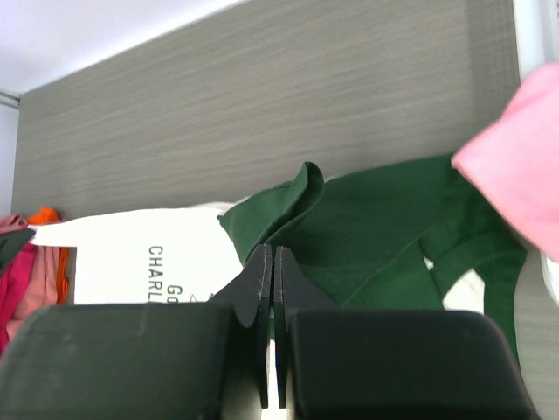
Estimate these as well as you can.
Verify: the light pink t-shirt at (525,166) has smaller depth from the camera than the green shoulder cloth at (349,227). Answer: yes
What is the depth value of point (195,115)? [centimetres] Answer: 50.3 cm
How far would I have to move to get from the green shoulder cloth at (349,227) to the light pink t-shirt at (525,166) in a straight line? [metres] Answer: 0.169 m
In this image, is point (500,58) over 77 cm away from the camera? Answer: no
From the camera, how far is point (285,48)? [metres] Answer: 0.442 m
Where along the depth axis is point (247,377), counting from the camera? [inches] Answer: 2.3 in
